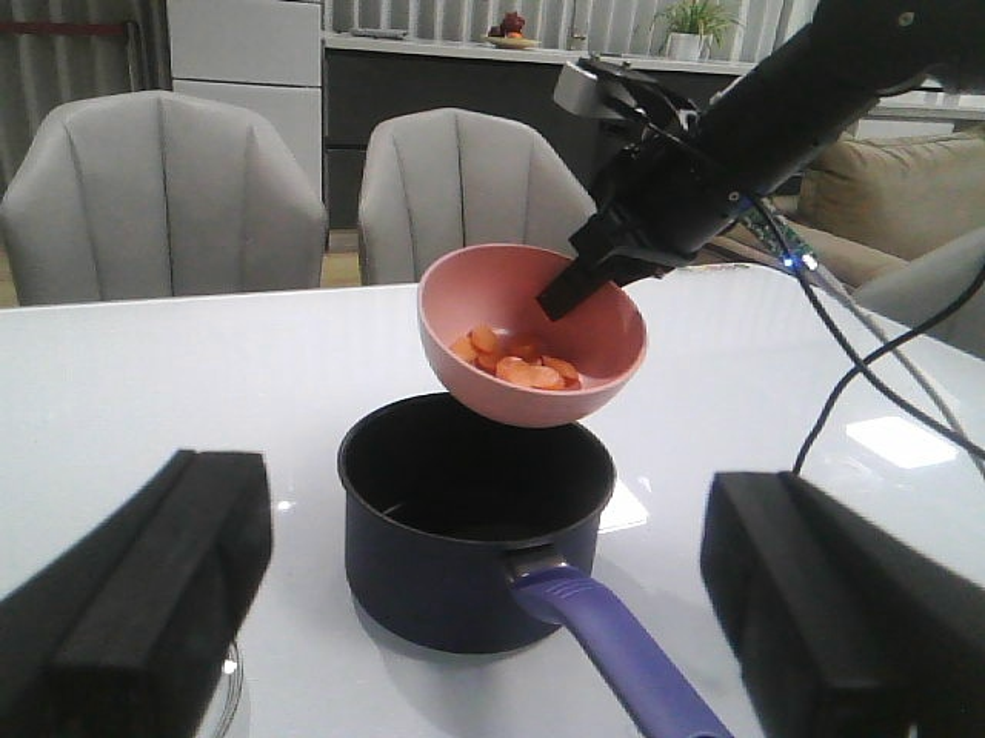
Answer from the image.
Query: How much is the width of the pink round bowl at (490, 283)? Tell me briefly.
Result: Approximately 125 millimeters.
